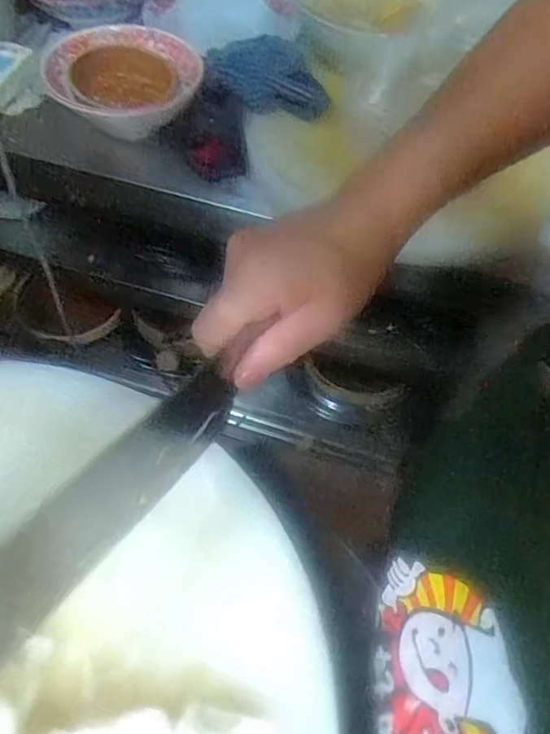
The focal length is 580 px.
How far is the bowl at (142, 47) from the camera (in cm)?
66.3
